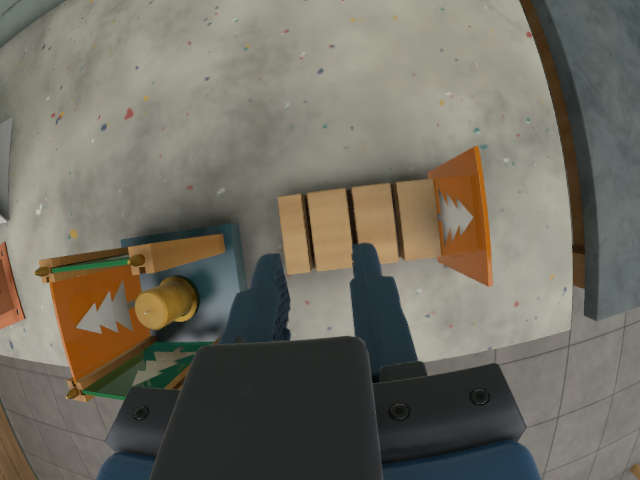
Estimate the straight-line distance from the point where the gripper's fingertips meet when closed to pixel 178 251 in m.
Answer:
0.137

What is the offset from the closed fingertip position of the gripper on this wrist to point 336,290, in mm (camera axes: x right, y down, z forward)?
(18, 40, 206)

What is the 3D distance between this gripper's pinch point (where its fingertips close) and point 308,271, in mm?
178

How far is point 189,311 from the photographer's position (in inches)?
13.79

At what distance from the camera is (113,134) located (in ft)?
1.228

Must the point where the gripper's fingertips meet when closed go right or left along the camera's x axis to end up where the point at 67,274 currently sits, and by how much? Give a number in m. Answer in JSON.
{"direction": "left", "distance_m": 0.219}

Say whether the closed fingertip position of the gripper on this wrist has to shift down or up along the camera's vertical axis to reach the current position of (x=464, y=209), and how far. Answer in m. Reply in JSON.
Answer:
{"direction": "up", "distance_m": 0.040}

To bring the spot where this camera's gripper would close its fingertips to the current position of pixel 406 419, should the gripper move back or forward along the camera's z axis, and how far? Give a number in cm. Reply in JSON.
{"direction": "back", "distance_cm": 9.9}

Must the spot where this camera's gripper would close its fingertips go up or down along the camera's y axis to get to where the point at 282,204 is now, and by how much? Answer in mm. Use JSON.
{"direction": "up", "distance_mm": 52}

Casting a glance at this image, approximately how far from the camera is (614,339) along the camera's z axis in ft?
3.716

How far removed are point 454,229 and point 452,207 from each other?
0.063 ft

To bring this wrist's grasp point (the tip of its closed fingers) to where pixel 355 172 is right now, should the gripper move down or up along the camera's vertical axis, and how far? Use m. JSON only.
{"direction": "up", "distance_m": 0.089}

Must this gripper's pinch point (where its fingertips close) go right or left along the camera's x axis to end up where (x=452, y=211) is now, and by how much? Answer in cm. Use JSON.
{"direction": "right", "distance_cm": 11.6}

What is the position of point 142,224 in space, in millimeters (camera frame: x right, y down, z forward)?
(-224, -20, 378)

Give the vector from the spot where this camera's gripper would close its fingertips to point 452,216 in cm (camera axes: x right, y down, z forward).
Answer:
(11.7, -3.7, 11.8)

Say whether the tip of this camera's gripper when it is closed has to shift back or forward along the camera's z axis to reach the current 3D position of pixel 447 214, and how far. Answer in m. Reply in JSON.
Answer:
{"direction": "forward", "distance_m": 0.132}

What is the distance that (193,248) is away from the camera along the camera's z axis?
0.267 meters

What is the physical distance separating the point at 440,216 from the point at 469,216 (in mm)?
81

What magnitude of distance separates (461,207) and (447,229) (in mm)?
50

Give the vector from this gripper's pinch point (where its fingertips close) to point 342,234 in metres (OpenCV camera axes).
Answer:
(0.023, -0.021, 0.172)
